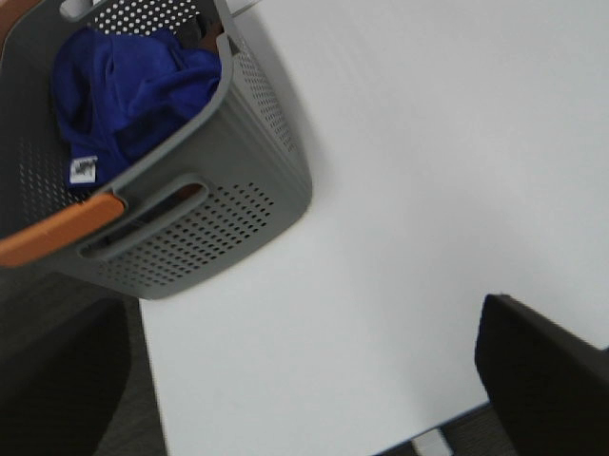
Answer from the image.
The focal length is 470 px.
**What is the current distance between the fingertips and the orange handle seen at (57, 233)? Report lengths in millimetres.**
287 millimetres

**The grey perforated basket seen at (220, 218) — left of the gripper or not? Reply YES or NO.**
YES

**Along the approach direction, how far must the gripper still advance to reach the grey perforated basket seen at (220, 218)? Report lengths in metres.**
0.289 metres

